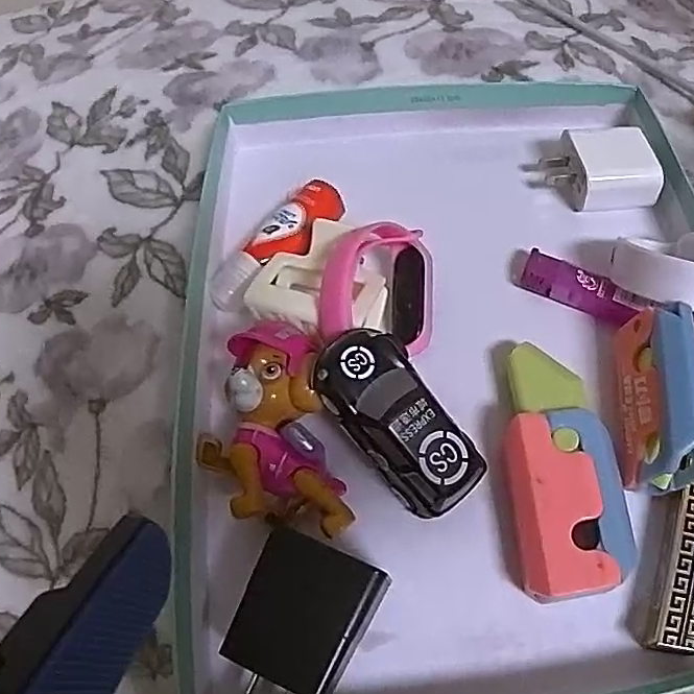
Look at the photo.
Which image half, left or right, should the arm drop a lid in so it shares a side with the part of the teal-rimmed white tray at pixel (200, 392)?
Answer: left
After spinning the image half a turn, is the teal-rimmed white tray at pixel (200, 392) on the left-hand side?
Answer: no
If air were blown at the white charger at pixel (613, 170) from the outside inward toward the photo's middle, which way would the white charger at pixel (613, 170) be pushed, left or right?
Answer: left
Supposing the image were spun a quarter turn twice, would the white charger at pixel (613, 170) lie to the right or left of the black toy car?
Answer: left
